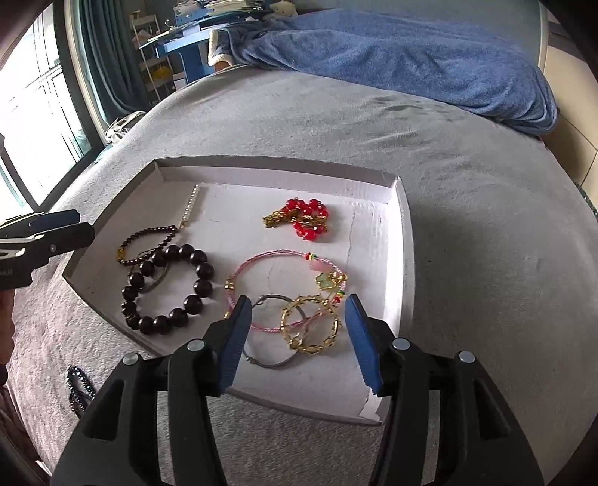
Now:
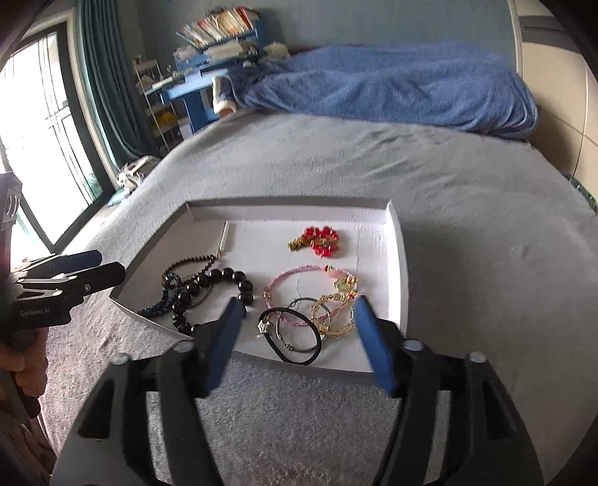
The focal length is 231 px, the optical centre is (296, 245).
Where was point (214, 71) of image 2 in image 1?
[214, 25]
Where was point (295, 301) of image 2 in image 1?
[263, 298]
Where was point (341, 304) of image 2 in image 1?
[322, 309]
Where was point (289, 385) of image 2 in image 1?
[248, 406]
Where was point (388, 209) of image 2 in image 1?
[394, 186]
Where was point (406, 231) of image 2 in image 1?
[414, 218]
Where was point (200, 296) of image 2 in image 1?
[154, 278]
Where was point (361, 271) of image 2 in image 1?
[352, 264]
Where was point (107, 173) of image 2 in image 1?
[96, 129]
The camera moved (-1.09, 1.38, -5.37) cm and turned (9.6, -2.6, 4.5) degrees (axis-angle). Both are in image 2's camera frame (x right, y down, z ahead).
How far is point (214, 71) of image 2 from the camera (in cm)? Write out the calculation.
Same point in image 1: (214, 25)
Lens distortion: too large to triangulate
Depth ≈ 103.9 cm
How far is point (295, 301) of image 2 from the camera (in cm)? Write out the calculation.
Same point in image 1: (263, 298)
Lens distortion: small
Corrected for the turn = (263, 298) rotated by (-9.6, 2.6, -4.5) degrees = (278, 343)
Disparity in y = 343 - 301 = 42 px
Pixels from centre = 343 - 245 = 98 px
Depth = (focal length * move down - pixels from centre * move ahead) / disparity = (231 * 1.38 - 98 * (-5.37)) / 42 = (318.78 - (-526.26)) / 42 = 845.04 / 42 = 20.1 cm
